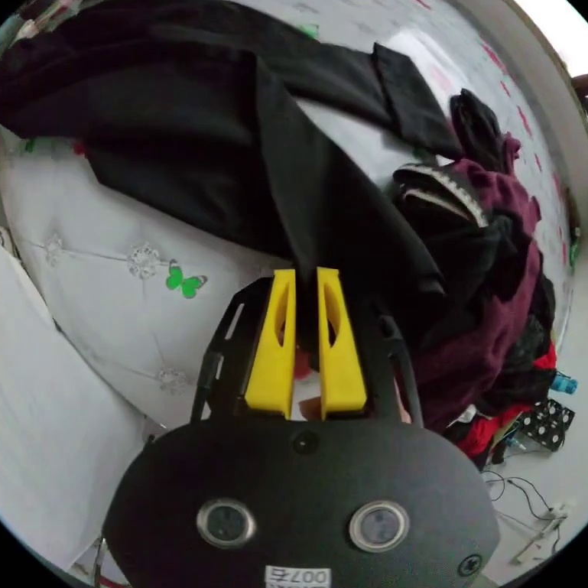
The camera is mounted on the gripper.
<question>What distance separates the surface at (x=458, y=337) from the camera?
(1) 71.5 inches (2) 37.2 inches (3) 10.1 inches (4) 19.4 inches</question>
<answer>(3)</answer>
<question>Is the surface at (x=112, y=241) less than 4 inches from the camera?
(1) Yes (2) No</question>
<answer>(2)</answer>
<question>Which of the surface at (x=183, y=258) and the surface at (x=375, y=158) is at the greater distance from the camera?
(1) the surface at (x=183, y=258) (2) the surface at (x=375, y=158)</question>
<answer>(2)</answer>
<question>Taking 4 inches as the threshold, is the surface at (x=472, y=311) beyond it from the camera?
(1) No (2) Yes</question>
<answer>(2)</answer>
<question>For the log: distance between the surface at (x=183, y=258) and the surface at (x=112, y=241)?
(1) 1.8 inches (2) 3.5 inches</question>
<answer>(2)</answer>
